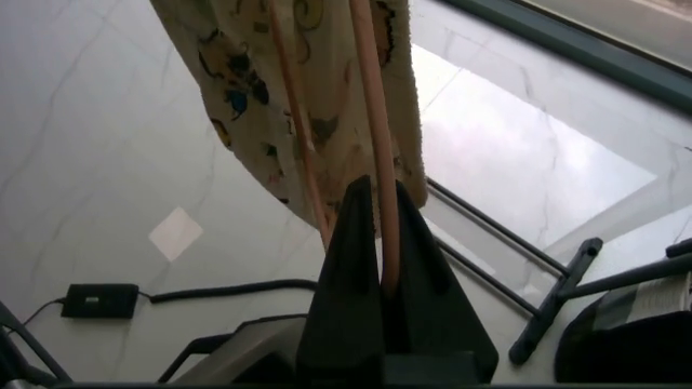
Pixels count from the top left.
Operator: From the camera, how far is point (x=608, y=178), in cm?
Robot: Around 100.1 centimeters
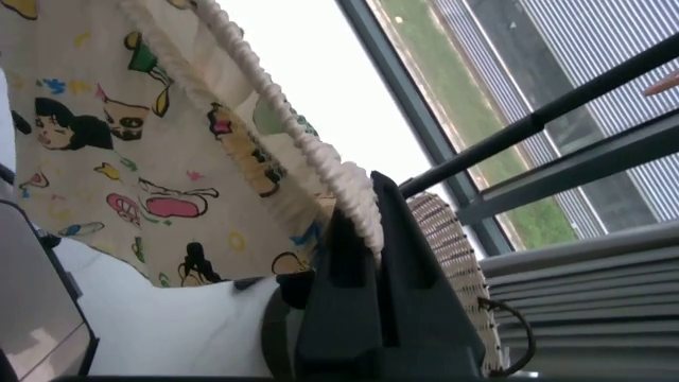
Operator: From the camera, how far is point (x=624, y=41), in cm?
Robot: Around 94.4 centimeters
